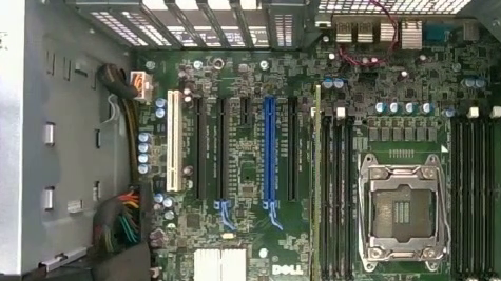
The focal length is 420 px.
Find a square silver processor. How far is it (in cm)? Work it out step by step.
Position in the image: (404, 225)
Opposite edges: (401, 165), (404, 260)
Size in pixels = sqrt((404 - 401)**2 + (260 - 165)**2) = 95 px
True size ~ 8.2 cm
Depth = focal length * true size / size in pixels = 420 * 8.2 / 95 = 36.3 cm
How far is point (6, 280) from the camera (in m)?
0.21
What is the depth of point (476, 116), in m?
0.35
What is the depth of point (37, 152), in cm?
23.1
